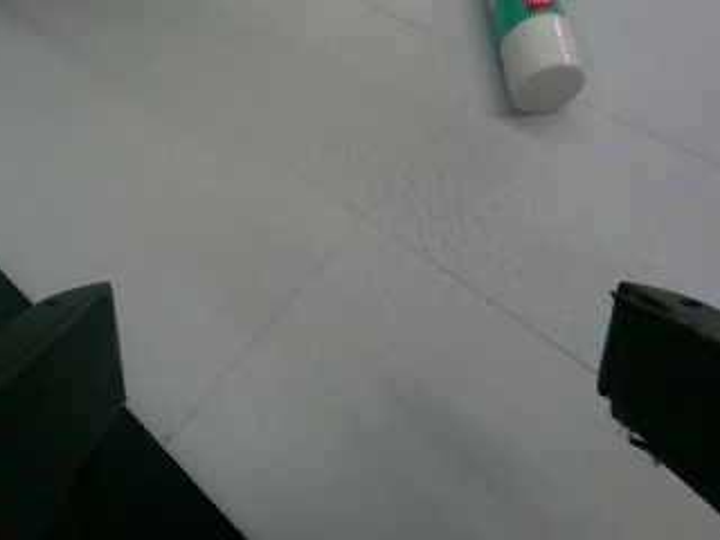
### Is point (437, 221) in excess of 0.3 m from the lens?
no

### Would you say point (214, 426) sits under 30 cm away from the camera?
yes

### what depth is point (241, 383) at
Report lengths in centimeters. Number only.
16.8

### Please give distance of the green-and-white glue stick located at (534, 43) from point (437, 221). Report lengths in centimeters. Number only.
7.5

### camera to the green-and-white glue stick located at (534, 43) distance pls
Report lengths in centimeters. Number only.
18.7

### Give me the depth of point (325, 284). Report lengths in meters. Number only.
0.180

